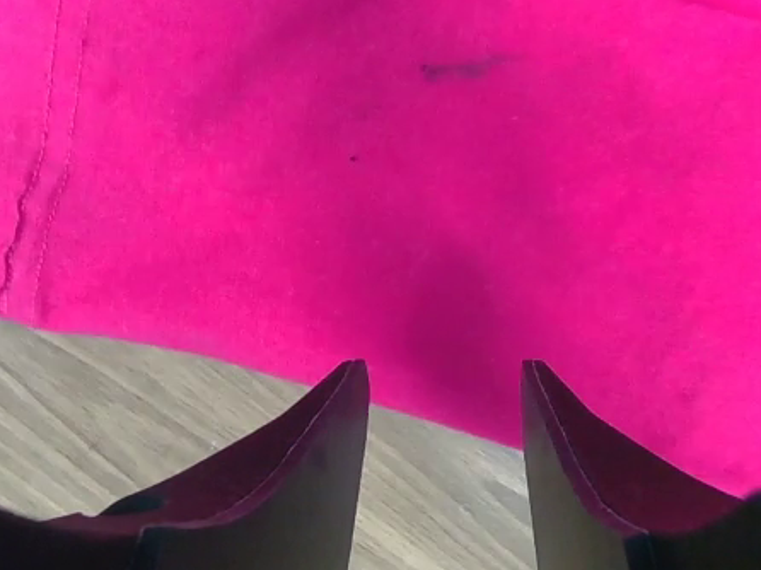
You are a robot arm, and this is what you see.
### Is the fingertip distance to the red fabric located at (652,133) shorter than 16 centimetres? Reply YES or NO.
YES

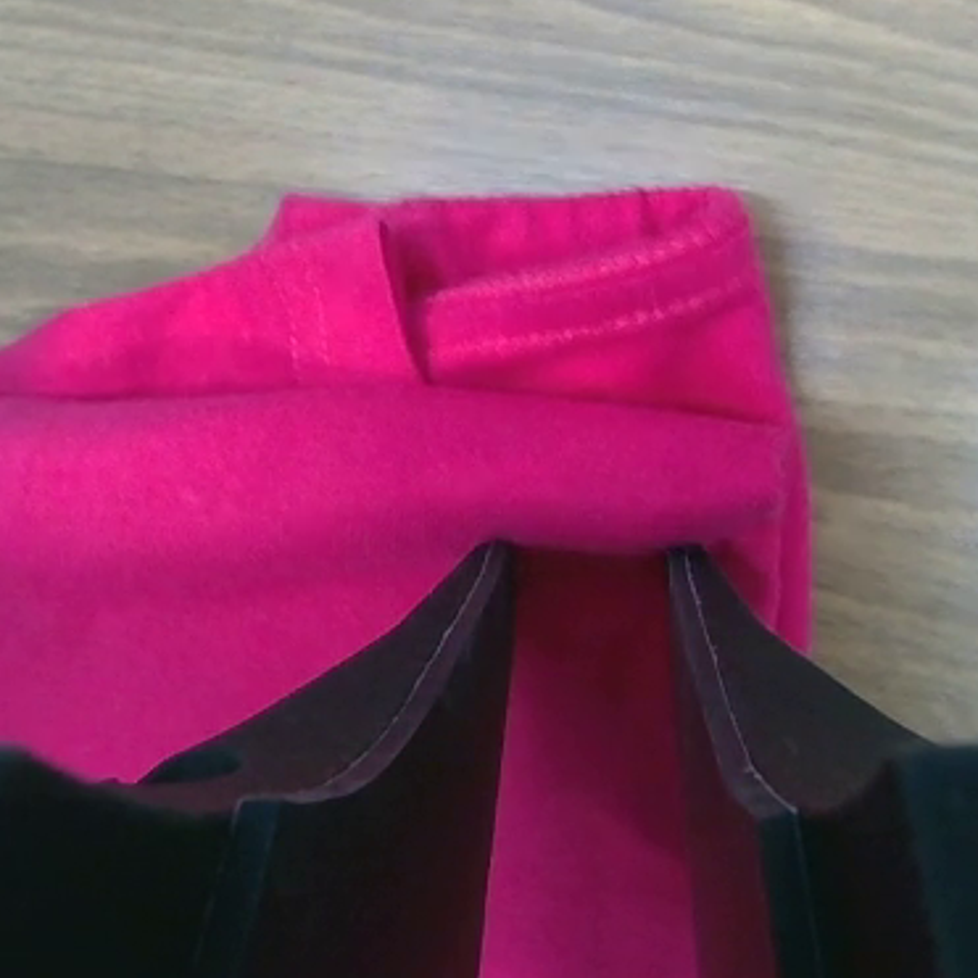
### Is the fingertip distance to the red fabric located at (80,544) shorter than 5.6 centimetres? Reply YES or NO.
NO

